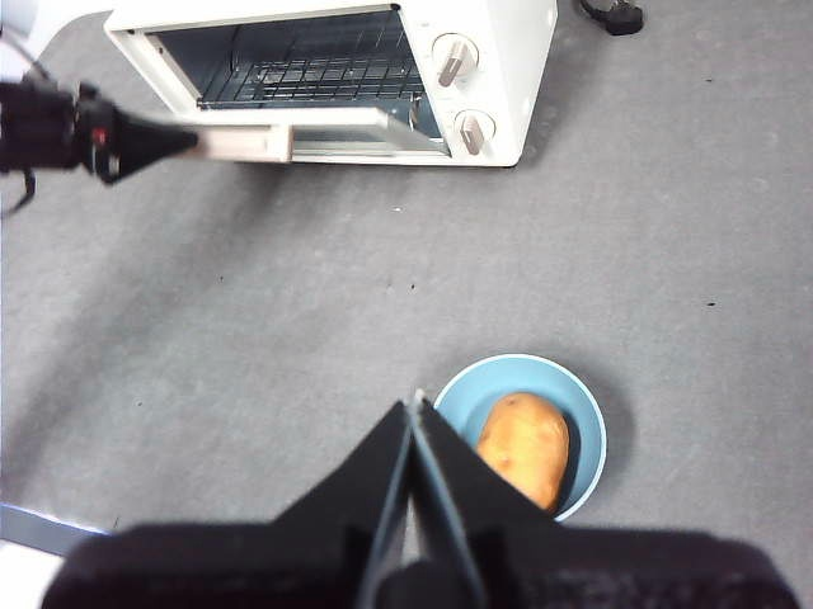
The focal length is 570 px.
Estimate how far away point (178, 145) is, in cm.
52.1
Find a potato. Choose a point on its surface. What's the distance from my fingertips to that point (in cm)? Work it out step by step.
Where the fingertips would meet: at (416, 412), depth: about 13.4 cm
Potato: at (524, 444), depth: about 37.7 cm
Ahead = object depth - fingertip depth = 37.7 - 13.4 = 24.3 cm
Right of the fingertips: about 7.1 cm
Down from the fingertips: about 6.8 cm
Total distance = sqrt(ahead^2 + right^2 + down^2) = sqrt(24.3^2 + 7.1^2 + 6.8^2) = 26.2 cm
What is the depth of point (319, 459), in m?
0.473
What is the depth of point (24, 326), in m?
0.649
